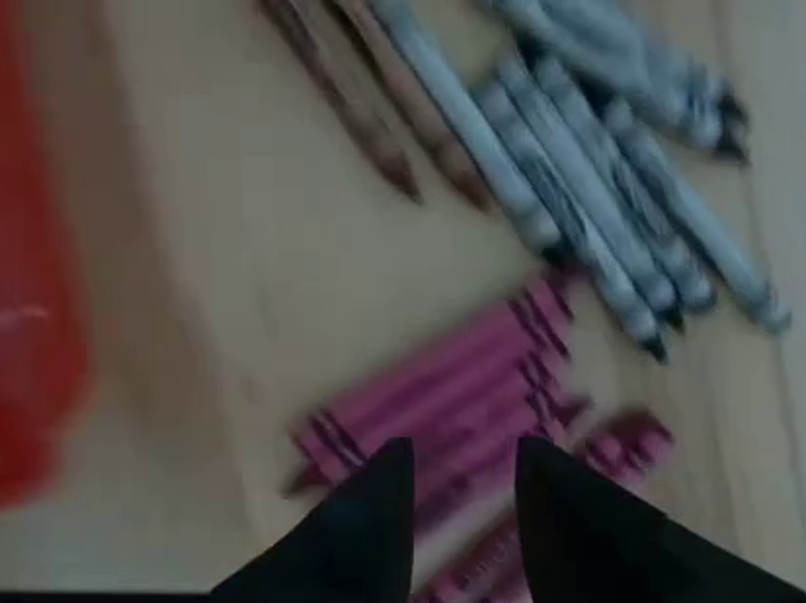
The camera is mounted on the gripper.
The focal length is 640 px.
Does a rightward nudge carry the grey-silver group toward the centre or away from the centre of the image? -> away from the centre
Does the magenta crayon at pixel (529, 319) lie within pixel columns 0 to width / 2? -> no
Turn the image a quarter turn anticlockwise: which of the magenta crayon or the grey-silver group is then nearer the right-hand edge? -> the magenta crayon
Which direction of camera yaw, right or left, would take the magenta crayon farther from the middle of the image? -> left
Suppose you tipped the photo onto its side so its top edge faced right. Which of the grey-silver group or the magenta crayon would sit nearer the left edge? -> the magenta crayon
